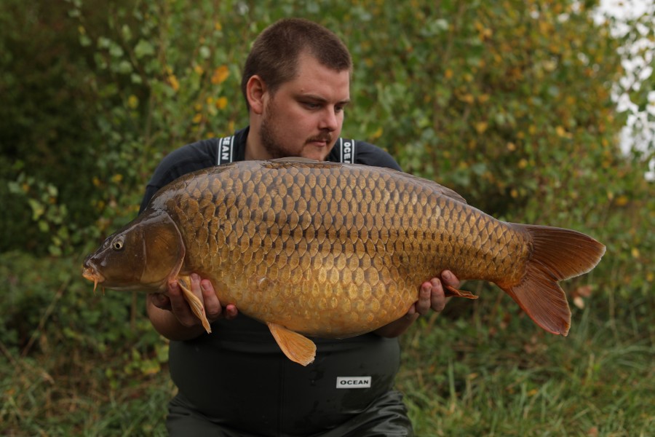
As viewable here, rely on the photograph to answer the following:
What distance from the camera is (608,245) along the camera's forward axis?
10.7 feet

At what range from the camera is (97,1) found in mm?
5508

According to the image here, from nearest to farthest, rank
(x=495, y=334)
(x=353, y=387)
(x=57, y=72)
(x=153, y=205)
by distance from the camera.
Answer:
1. (x=153, y=205)
2. (x=353, y=387)
3. (x=495, y=334)
4. (x=57, y=72)

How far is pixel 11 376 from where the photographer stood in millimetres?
2910

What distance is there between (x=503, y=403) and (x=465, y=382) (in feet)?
0.76

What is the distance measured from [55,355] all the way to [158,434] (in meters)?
0.84

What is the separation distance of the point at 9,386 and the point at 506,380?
199cm

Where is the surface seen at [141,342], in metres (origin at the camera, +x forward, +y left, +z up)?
(2.90, 0.76, -0.51)

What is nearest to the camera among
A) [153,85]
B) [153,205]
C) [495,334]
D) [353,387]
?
[153,205]

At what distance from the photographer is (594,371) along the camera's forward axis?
9.34 feet

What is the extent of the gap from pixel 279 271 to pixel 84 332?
6.93 ft

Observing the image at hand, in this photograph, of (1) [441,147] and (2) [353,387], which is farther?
(1) [441,147]

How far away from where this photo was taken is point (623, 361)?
297 cm

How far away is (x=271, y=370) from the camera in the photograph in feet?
5.74

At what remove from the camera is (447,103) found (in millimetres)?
3684

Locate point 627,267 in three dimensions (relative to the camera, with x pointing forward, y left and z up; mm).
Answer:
(3475, -1476, -242)

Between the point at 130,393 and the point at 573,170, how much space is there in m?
2.15

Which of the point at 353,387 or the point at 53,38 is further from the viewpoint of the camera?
the point at 53,38

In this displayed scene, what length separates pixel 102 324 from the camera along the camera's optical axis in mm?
3250

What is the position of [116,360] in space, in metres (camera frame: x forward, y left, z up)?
(3.12, 0.93, -0.62)

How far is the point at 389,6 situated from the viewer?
392cm

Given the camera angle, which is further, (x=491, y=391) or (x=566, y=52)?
(x=566, y=52)

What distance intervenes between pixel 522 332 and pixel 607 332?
425 mm
